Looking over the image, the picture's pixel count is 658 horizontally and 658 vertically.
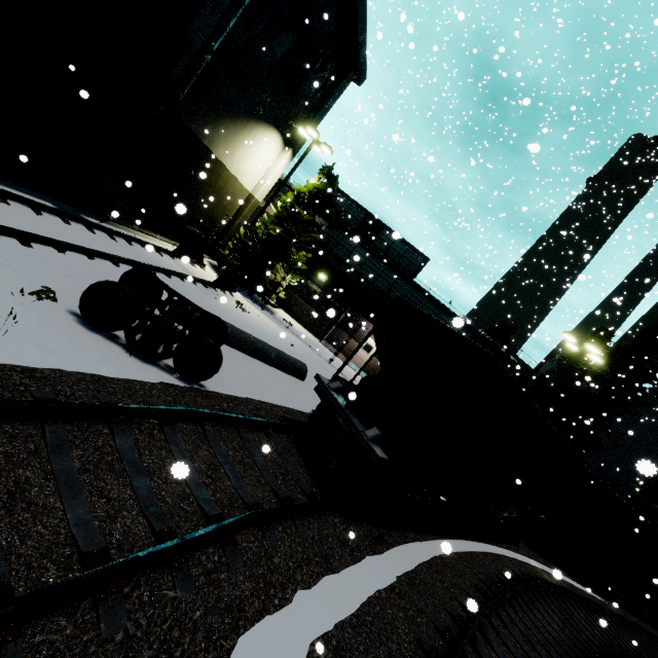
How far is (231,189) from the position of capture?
64.5ft

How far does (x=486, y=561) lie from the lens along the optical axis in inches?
397

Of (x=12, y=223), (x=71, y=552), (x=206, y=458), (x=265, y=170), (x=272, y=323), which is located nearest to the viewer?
(x=71, y=552)

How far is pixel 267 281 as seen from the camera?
21.6 meters

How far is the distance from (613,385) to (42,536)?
3503 cm

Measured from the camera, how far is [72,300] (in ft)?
22.1

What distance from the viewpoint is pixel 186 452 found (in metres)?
5.14

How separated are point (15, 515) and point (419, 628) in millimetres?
5920

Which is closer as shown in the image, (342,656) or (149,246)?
(342,656)

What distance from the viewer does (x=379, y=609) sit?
527 centimetres

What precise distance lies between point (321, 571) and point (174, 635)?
2.58 metres

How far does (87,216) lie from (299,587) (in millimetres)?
13602

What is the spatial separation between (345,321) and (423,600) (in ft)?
69.2

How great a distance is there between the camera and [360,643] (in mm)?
4449

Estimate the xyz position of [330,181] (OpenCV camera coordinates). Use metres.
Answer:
(0.10, -9.33, 20.80)

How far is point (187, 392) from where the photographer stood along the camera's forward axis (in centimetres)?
673

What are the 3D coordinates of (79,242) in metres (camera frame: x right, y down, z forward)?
(-6.96, -2.43, 9.19)

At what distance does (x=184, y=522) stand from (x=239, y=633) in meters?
1.32

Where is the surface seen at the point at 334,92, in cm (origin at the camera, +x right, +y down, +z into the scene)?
(36, -1490, 2069)

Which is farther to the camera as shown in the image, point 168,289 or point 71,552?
point 168,289

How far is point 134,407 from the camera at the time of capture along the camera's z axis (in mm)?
4789

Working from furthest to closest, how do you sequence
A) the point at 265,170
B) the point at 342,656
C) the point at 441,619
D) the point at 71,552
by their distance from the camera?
the point at 265,170, the point at 441,619, the point at 342,656, the point at 71,552

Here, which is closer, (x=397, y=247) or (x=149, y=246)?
(x=149, y=246)
